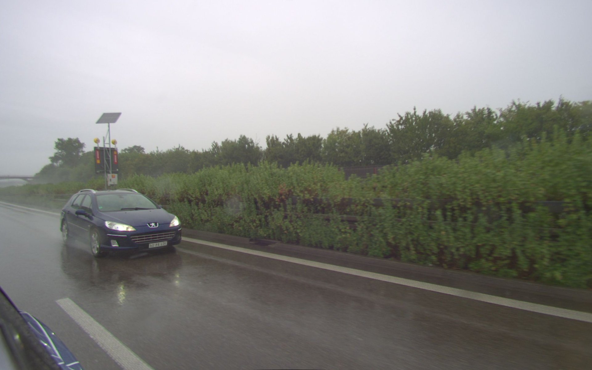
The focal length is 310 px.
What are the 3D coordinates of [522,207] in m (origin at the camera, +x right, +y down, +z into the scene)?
(3.70, 0.37, 4.92)

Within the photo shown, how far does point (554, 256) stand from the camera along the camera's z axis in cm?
442

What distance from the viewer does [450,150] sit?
26.4m

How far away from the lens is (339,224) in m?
6.96

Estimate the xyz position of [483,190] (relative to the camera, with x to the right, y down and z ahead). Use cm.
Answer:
(328, 10, 527)

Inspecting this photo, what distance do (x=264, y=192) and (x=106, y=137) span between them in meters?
16.9

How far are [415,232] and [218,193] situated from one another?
6.56m

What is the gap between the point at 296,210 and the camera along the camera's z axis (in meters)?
8.37

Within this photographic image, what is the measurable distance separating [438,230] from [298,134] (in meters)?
33.3

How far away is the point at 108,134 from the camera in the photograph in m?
20.4

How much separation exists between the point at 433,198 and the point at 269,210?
4508 millimetres

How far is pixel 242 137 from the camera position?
42.4 metres

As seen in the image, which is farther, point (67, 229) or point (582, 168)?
point (67, 229)

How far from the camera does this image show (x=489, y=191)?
520cm

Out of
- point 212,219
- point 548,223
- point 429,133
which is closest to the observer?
point 548,223

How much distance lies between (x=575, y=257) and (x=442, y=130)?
2651 centimetres

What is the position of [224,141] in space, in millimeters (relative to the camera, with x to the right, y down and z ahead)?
(-11223, -7003, 51626)

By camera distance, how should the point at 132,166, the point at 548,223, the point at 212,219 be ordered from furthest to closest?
the point at 132,166, the point at 212,219, the point at 548,223

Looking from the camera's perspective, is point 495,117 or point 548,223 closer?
point 548,223

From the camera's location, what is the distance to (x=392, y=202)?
21.3ft

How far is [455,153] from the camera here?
2681cm

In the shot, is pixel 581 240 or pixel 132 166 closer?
pixel 581 240

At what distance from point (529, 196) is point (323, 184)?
4.50 metres
